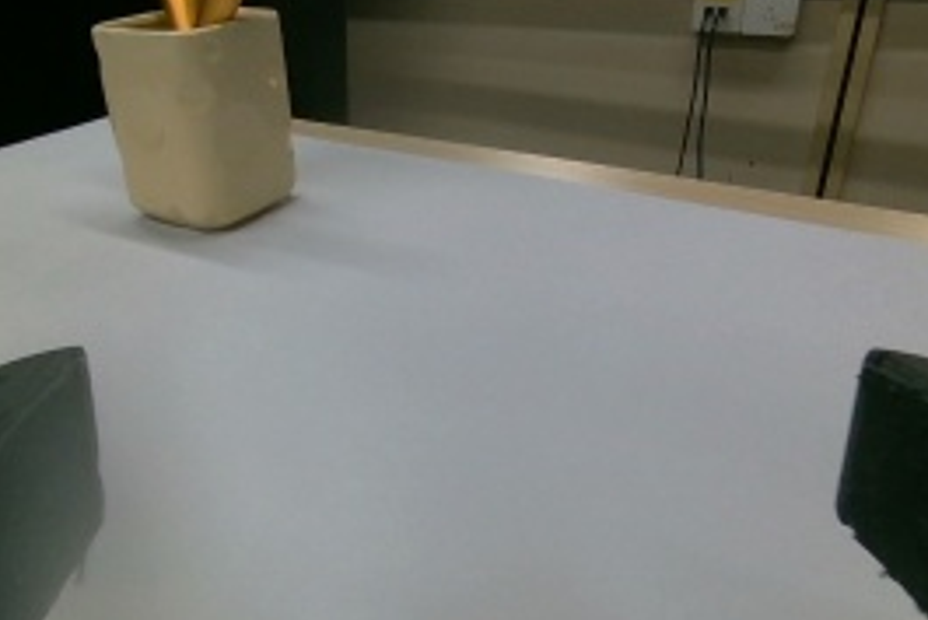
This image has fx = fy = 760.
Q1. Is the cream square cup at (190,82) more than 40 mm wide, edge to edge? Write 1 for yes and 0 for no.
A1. 1

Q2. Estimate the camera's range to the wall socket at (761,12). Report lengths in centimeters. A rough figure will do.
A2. 128

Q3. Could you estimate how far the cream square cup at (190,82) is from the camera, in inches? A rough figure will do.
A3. 15

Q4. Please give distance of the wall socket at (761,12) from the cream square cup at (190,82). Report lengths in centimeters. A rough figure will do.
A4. 122

